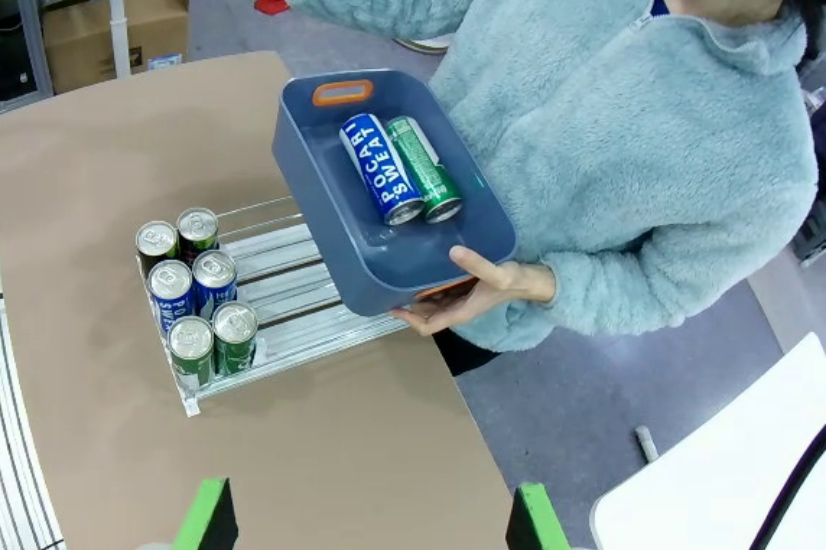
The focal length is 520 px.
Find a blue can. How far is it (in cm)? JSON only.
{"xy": [397, 198], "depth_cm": 55.7}
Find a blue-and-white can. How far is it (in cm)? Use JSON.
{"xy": [214, 267], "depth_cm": 58.9}
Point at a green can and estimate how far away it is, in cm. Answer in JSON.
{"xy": [442, 198], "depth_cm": 57.2}
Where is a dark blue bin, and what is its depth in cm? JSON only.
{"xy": [394, 264], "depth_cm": 58.0}
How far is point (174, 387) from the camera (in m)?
0.67
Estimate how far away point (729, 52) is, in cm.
34.6
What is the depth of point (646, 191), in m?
0.48
